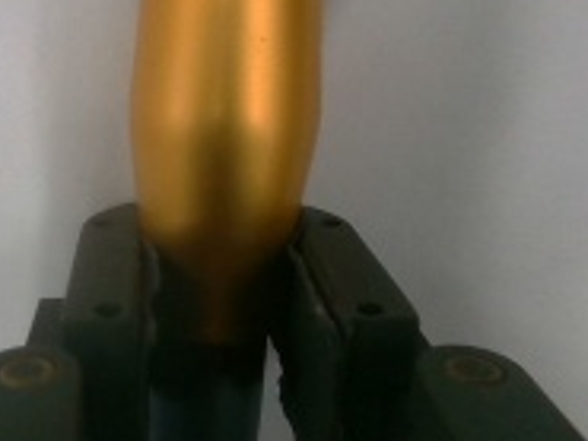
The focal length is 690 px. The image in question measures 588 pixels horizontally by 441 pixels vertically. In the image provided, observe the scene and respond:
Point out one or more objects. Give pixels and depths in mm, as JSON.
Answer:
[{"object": "gold ferrule", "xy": [230, 90], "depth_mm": 75}]

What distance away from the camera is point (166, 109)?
0.075 m

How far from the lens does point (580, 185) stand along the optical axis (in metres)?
0.124

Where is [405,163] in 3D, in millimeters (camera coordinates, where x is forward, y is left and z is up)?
(116, -17, 9)

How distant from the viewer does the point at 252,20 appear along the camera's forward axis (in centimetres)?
7.5

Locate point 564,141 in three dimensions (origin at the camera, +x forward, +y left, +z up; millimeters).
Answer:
(122, -42, 13)

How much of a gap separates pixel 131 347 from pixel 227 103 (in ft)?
0.092

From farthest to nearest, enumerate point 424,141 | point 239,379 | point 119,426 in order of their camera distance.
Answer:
point 424,141 > point 239,379 > point 119,426

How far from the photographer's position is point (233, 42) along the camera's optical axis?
0.244 feet

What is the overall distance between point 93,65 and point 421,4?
0.051m

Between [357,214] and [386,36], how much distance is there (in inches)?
1.10

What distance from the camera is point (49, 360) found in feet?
0.206

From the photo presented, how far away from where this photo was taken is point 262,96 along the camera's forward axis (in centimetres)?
7.6

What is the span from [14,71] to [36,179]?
17 mm

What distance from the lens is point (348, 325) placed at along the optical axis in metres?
0.069

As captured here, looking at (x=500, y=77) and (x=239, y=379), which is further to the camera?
(x=500, y=77)

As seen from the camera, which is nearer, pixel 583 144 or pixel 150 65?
pixel 150 65

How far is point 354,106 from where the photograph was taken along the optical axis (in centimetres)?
11.2
